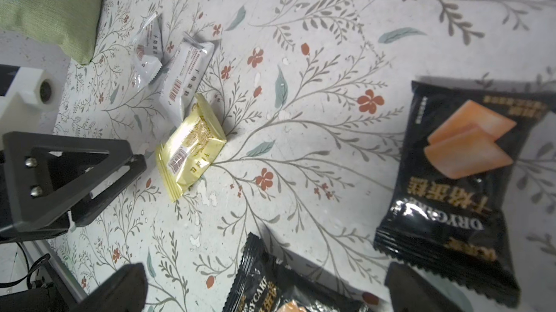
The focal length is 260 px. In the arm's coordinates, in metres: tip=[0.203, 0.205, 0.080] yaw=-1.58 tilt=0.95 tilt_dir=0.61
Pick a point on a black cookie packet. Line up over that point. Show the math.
Black cookie packet: at (442, 230)
Spot straight below the gripper: (346, 254)
Error right in the picture ~ 0.051 m
Error up in the picture ~ 0.015 m
Picture right, in the arm's axes = (cos(yaw), sin(yaw)) = (cos(-1.58), sin(-1.58)) = (-0.009, -1.000)
Picture up, in the arm's axes = (-sin(yaw), cos(yaw)) = (1.000, -0.009)
Move = error right * picture right + error up * picture up = 0.051 * (-0.009, -1.000) + 0.015 * (1.000, -0.009) = (0.015, -0.051) m
Goal = tip + move = (0.203, 0.205) + (0.015, -0.051) = (0.218, 0.154) m
Length of the move = sqrt(0.015**2 + (-0.051)**2) = 0.053 m
Lined up before the move (within 0.02 m)? 0.053 >= 0.02, so no
